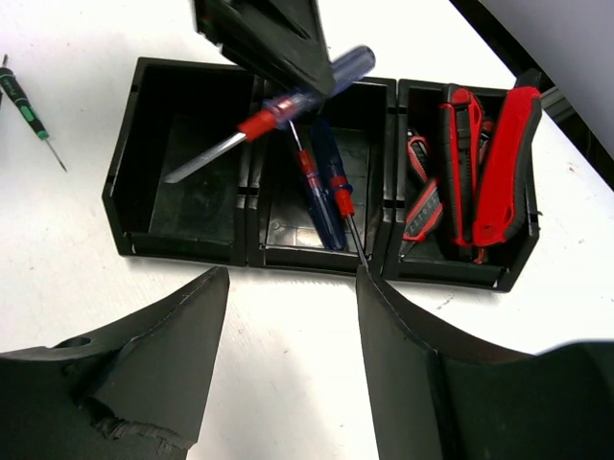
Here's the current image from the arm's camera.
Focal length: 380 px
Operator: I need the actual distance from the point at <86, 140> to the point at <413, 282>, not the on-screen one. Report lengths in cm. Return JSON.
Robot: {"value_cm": 38.1}
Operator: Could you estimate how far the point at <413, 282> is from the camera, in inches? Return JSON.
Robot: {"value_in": 14.7}
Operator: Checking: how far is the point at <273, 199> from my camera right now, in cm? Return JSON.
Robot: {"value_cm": 39.2}
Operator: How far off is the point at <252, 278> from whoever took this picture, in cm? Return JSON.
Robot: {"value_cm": 37.2}
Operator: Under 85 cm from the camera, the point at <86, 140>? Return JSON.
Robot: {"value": true}
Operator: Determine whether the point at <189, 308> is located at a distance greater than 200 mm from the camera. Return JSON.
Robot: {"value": false}
